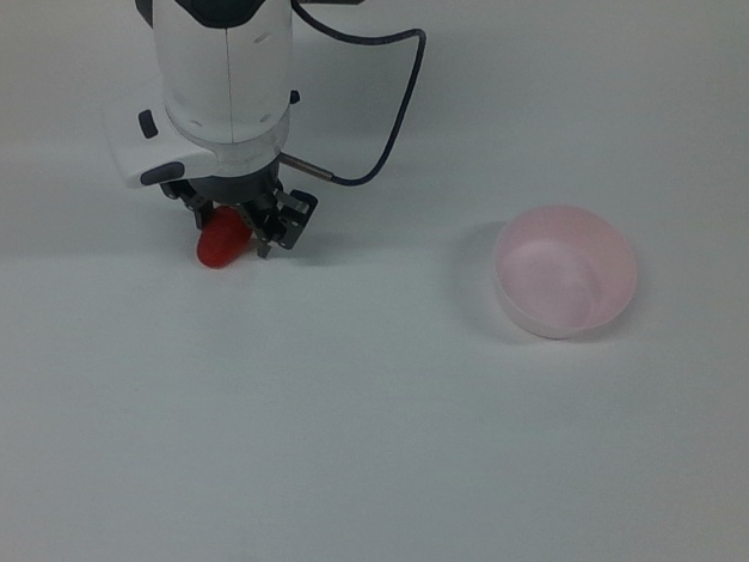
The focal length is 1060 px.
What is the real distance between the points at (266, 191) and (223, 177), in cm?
5.4
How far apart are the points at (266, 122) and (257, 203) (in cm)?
13.7
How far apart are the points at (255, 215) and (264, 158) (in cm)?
11.4
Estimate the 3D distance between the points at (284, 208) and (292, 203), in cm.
0.9
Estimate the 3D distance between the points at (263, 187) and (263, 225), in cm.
7.1
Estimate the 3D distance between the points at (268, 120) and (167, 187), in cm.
20.0
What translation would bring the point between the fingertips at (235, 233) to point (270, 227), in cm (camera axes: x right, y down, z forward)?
3.2, -0.1, -5.2
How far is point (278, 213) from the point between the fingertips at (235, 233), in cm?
6.6
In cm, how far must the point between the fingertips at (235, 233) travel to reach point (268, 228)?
6.8
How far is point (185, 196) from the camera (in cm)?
89.9
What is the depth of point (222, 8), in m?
0.606
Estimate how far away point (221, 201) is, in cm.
80.4
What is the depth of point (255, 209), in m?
0.853
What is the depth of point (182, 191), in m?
0.896
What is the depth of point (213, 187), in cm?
78.8
